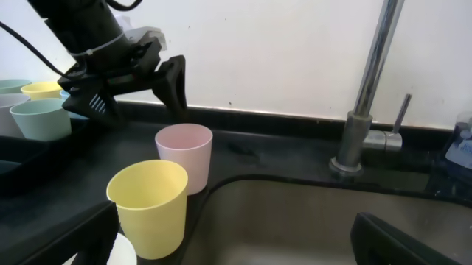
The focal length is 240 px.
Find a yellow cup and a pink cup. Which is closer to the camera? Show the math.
Yellow cup: pixel (146, 188), depth ≈ 27.2 cm
Pink cup: pixel (184, 139), depth ≈ 35.7 cm
Depths: 27.2 < 35.7
Answer: yellow cup
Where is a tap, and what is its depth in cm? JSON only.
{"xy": [361, 138], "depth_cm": 37.5}
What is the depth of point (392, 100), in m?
0.461
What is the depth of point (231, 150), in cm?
45.6
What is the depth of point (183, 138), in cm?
35.5
